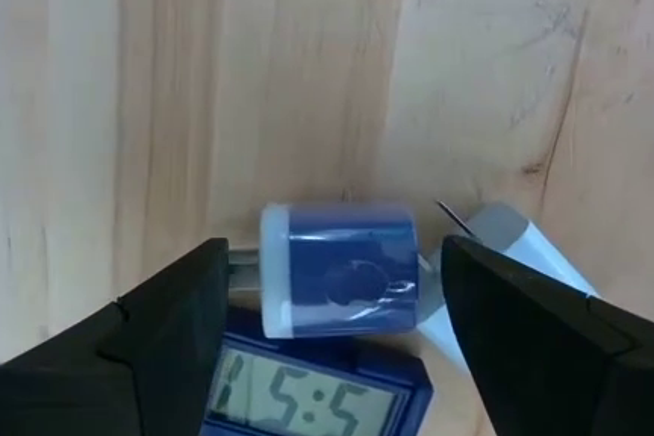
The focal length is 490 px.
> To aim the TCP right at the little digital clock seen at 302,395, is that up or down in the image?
down
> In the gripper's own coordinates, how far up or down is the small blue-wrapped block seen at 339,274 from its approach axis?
down by 0.002 m
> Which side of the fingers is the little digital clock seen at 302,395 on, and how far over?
left by 0.010 m
